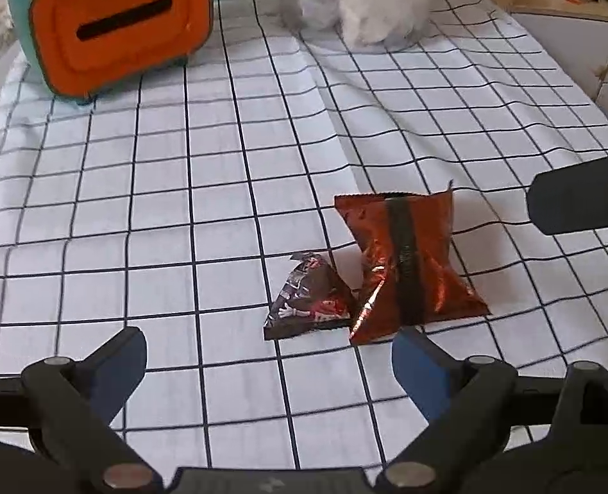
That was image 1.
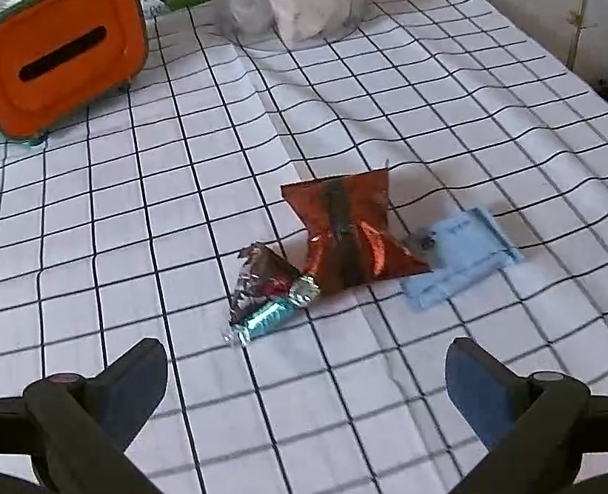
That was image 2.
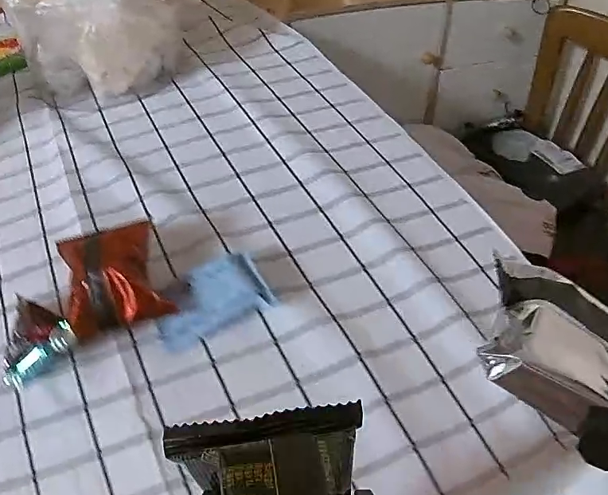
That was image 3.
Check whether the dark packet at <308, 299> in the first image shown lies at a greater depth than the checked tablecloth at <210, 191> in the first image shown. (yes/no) no
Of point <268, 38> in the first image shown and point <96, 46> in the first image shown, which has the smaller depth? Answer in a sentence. Point <96, 46> in the first image shown is closer to the camera.
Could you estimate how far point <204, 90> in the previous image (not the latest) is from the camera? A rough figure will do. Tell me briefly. Approximately 555 mm.
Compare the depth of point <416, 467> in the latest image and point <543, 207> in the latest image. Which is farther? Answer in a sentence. The farther one is point <543, 207> in the latest image.
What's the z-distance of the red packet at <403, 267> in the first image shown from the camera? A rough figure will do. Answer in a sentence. The camera is 278 mm from the red packet at <403, 267> in the first image shown.
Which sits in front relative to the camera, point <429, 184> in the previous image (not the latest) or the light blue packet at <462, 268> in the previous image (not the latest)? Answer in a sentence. Pretty sure it's the light blue packet at <462, 268> in the previous image (not the latest).
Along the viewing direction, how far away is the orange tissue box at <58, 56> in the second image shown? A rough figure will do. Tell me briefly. Maybe 475 mm.
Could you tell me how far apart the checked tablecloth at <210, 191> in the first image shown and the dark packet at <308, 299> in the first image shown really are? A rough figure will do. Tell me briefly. Somewhere around 138 mm.
